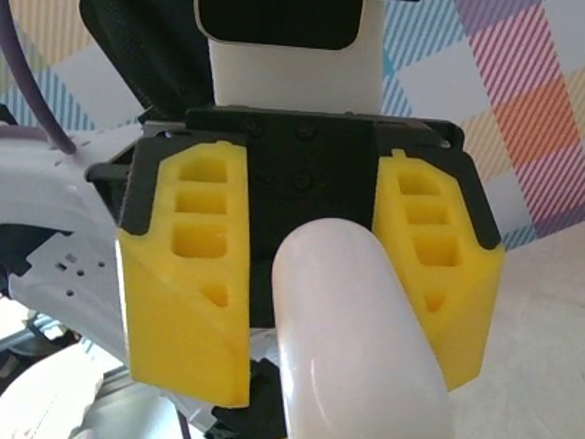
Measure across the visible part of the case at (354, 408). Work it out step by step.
Real span ≈ 2.1 cm
Edges: (286, 417), (450, 397)
Span in pixels = √((450 - 286)² + (417 - 397)²) = 165 px
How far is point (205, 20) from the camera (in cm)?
14.0
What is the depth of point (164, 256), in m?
0.107
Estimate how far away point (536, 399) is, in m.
0.515
